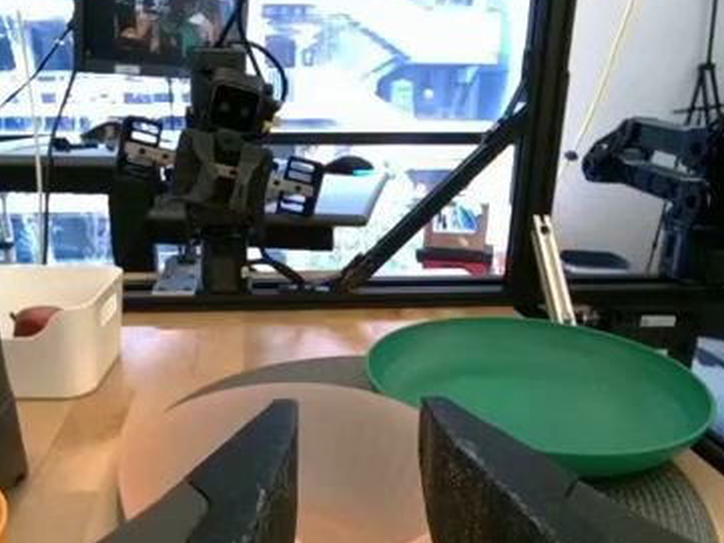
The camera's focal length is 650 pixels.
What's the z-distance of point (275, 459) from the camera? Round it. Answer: It's roughly 8 cm from the lens.
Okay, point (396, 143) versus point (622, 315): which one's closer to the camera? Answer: Should be point (622, 315).
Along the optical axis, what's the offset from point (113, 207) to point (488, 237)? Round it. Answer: It's 261 cm farther away.
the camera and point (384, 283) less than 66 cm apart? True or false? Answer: false
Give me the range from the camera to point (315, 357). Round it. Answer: Estimated at 62 cm.
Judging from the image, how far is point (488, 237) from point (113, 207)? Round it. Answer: The distance is about 283 cm.
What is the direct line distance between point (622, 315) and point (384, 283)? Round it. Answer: ~29 cm
